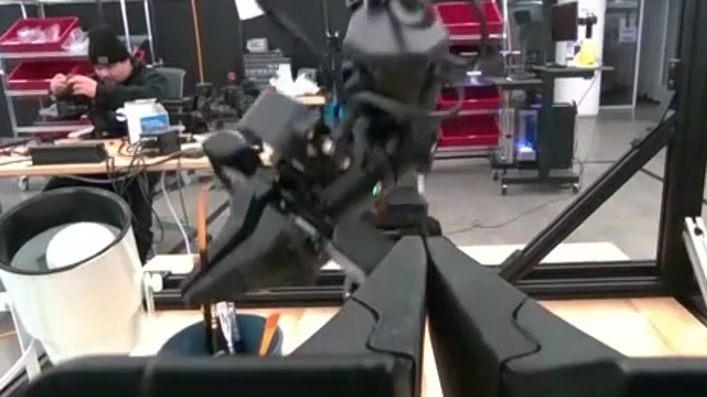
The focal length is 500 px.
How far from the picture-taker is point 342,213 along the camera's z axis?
31.5 cm

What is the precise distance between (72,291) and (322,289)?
1.016 feet

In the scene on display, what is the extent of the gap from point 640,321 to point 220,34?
14.592 feet

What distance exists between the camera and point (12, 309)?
1.477 ft

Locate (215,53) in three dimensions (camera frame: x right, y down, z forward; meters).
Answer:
(-1.232, -1.303, 4.441)

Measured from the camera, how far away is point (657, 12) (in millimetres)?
4364

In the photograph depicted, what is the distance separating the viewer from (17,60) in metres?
4.31

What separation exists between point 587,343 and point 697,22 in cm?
61.3

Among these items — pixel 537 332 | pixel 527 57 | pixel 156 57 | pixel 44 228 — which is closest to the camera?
pixel 537 332

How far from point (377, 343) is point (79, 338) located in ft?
1.55

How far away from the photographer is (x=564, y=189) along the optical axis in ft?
12.68

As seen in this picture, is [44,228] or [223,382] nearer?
[223,382]

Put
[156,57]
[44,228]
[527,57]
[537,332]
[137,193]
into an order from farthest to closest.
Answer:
[156,57], [527,57], [137,193], [44,228], [537,332]

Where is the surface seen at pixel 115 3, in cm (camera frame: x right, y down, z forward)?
(-206.9, -170.0, 430.8)

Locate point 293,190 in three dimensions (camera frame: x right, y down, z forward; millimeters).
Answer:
(-38, -5, 319)

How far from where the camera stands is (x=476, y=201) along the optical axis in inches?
145.16

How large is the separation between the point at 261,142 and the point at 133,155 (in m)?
1.91

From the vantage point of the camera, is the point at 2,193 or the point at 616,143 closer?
the point at 2,193

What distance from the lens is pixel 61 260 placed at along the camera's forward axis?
1.393 ft

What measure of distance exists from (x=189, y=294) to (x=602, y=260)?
57.8cm

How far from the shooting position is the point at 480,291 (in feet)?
0.25

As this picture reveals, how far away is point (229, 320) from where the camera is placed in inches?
15.33

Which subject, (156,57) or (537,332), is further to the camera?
(156,57)
